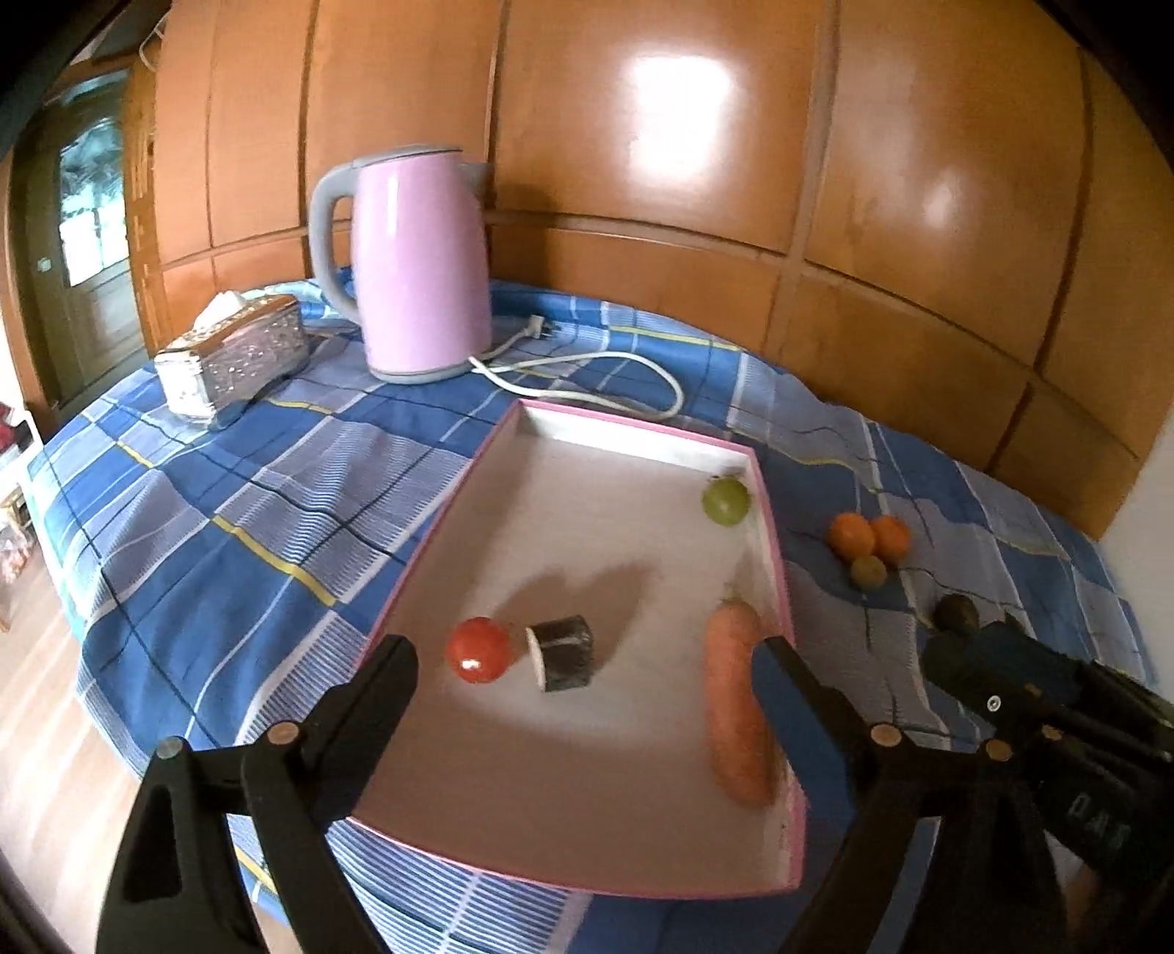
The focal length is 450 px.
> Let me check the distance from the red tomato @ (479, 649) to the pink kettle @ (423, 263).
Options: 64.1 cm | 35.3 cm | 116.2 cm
35.3 cm
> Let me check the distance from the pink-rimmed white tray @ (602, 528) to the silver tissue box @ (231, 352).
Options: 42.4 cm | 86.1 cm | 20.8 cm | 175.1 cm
42.4 cm
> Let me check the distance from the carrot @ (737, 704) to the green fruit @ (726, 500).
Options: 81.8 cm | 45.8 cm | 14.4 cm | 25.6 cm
14.4 cm
